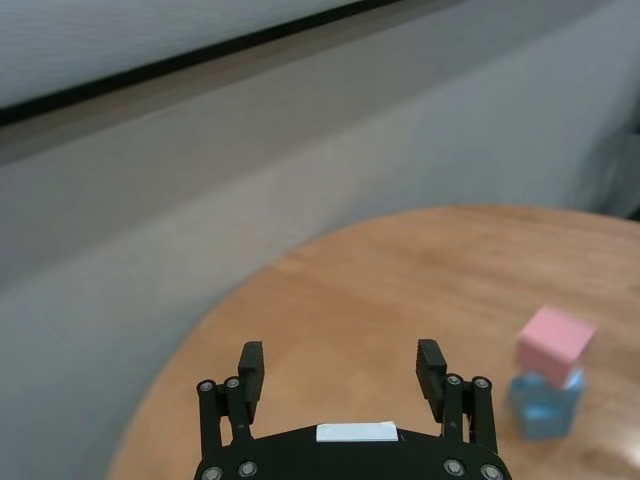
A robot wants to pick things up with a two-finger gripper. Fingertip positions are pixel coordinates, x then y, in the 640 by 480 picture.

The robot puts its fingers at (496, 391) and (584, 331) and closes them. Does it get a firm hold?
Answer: Yes

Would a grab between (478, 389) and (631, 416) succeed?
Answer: No

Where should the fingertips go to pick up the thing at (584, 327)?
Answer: [[499, 348], [604, 382]]

